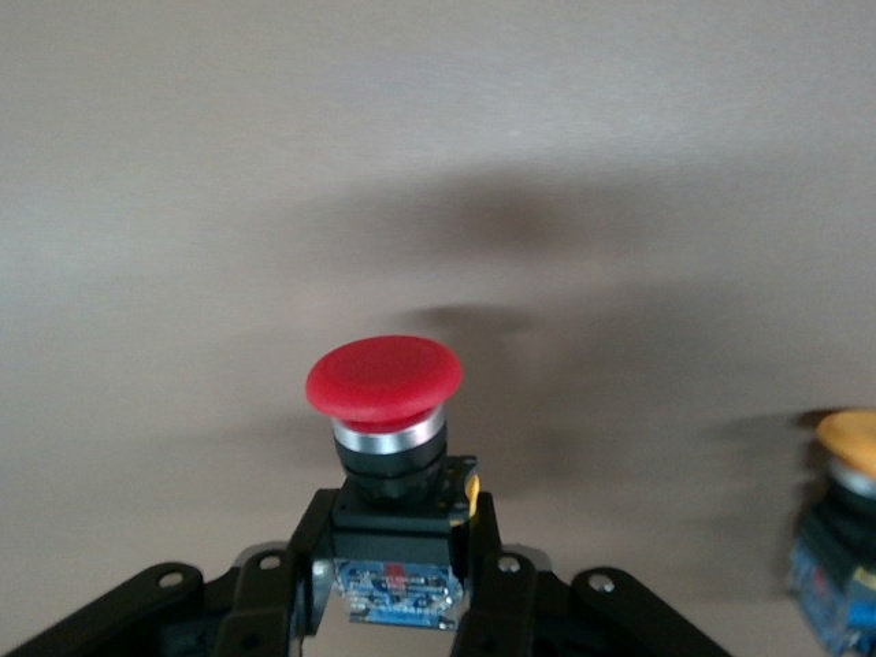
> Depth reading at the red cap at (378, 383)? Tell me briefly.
Approximately 12.6 cm.
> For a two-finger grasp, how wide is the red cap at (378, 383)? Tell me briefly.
Looks like 3.7 cm.
